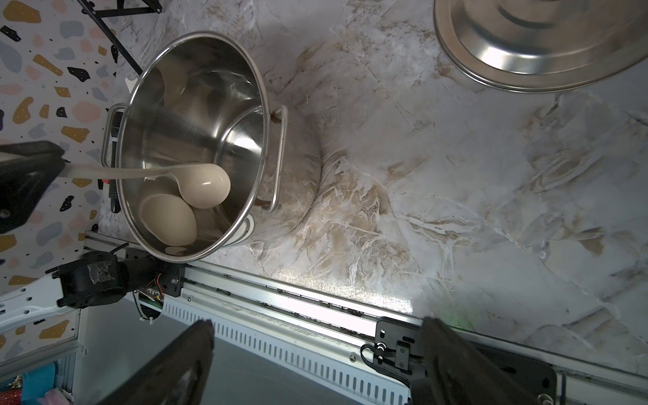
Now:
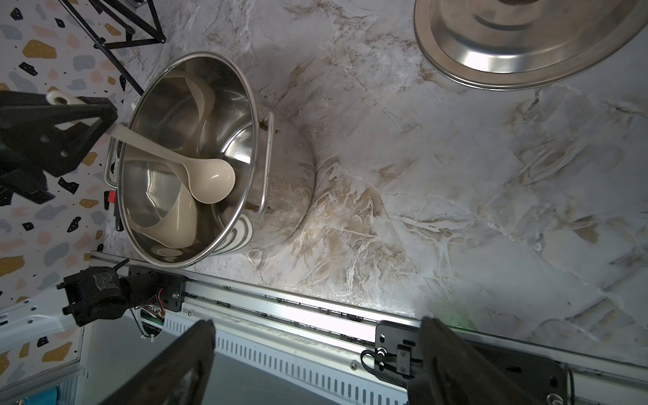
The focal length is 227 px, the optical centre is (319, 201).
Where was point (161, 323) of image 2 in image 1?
[160, 307]
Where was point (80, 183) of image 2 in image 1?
[72, 161]
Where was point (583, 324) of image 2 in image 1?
[578, 331]
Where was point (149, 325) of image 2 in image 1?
[148, 308]
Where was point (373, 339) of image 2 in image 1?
[373, 334]
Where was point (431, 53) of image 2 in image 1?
[449, 46]
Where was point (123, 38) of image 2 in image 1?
[113, 5]
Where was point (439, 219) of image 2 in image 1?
[446, 221]
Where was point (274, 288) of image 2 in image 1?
[275, 279]
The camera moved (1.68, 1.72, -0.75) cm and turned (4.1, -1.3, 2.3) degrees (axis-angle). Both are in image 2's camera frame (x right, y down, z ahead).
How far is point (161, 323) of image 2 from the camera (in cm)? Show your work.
Match in image 1: (160, 307)
Lens distortion: small, but non-square pixels can throw off triangulation
Estimated depth ≈ 51.1 cm
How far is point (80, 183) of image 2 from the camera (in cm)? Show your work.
Match in image 1: (72, 161)
Lens distortion: small
Corrected for the turn = (72, 161) rotated by (-4.1, 1.3, -2.3) degrees = (84, 188)
Disparity in y = 188 - 183 = 5 px, too small to triangulate
Estimated depth ≈ 64.4 cm
